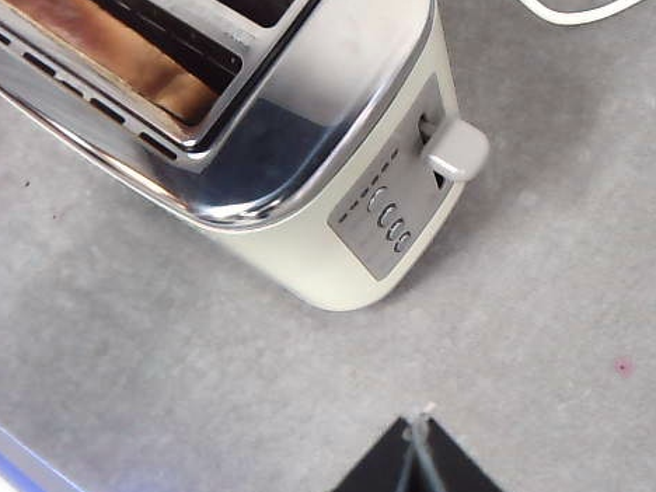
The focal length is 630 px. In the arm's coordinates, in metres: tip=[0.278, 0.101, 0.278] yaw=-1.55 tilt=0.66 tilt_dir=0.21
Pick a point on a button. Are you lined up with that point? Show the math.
Button: at (379, 195)
Going straight down, the gripper lands at: (479, 467)
Error right in the image ≈ -0.040 m
Error up in the image ≈ 0.121 m
Image right, in the arm's axes = (cos(yaw), sin(yaw)) = (cos(-1.55), sin(-1.55)) = (0.021, -1.000)
Image up, in the arm's axes = (-sin(yaw), cos(yaw)) = (1.000, 0.021)
Move = error right · image right + error up · image up = -0.040 · (0.021, -1.000) + 0.121 · (1.000, 0.021) = (0.120, 0.043) m
Target = tip + move = (0.278, 0.101) + (0.120, 0.043) = (0.398, 0.144) m
Length of the move = √(0.120² + 0.043²) = 0.127 m
Lined up (within 0.02 m)? 0.127 ≥ 0.02, so no
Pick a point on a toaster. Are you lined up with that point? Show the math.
Toaster: at (279, 108)
Going straight down, the gripper lands at: (479, 467)
Error right in the image ≈ -0.071 m
Error up in the image ≈ 0.135 m
Image right, in the arm's axes = (cos(yaw), sin(yaw)) = (cos(-1.55), sin(-1.55)) = (0.021, -1.000)
Image up, in the arm's axes = (-sin(yaw), cos(yaw)) = (1.000, 0.021)
Move = error right · image right + error up · image up = -0.071 · (0.021, -1.000) + 0.135 · (1.000, 0.021) = (0.134, 0.074) m
Target = tip + move = (0.278, 0.101) + (0.134, 0.074) = (0.412, 0.175) m
Length of the move = √(0.134² + 0.074²) = 0.153 m
Lined up (within 0.02 m)? 0.153 ≥ 0.02, so no
